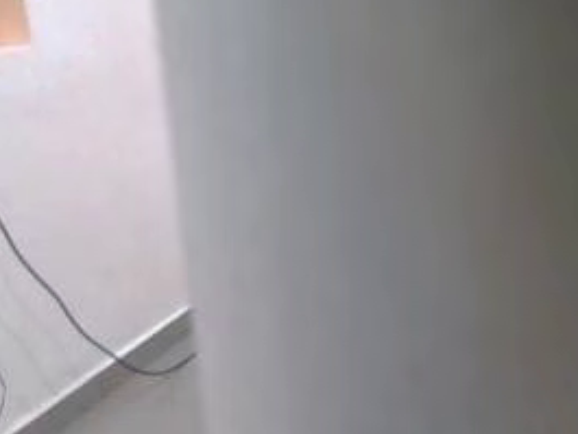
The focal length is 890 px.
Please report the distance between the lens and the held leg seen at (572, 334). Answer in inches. It's roughly 1.8 in from the lens.
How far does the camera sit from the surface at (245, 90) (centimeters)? It's roughly 5.1 cm from the lens.
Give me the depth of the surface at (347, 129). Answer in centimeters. The camera is 4.8 cm from the surface at (347, 129).
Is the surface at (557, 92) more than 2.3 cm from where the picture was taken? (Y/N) Y
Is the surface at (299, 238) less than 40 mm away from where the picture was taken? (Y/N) N
